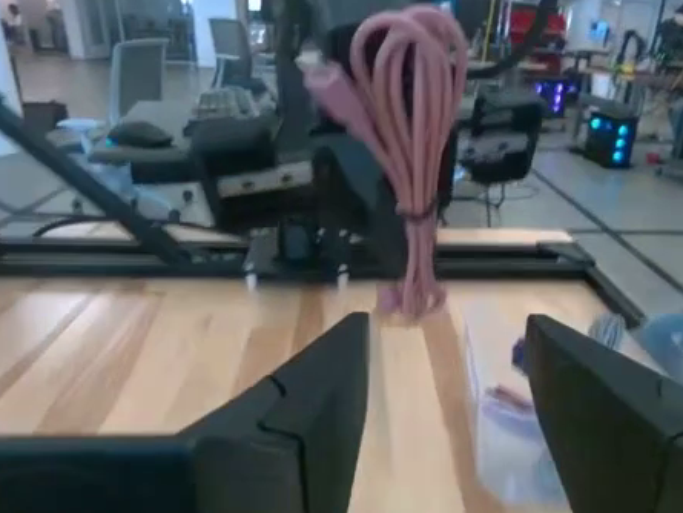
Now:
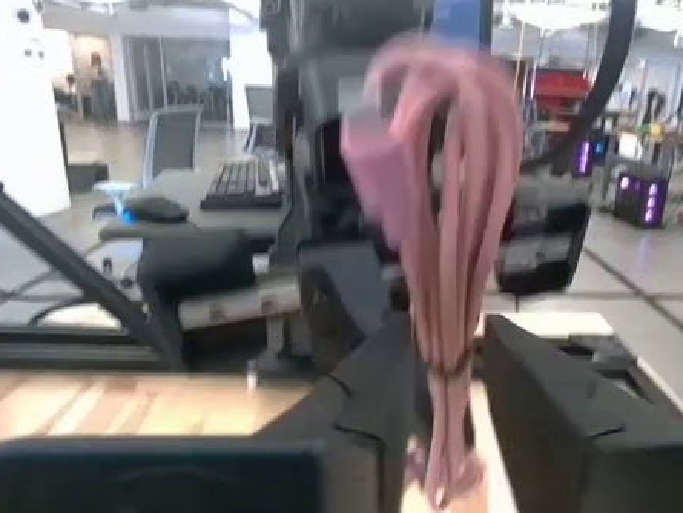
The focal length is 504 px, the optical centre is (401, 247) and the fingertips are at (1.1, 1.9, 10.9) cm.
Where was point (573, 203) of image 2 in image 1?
[528, 103]
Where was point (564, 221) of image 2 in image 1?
[522, 122]
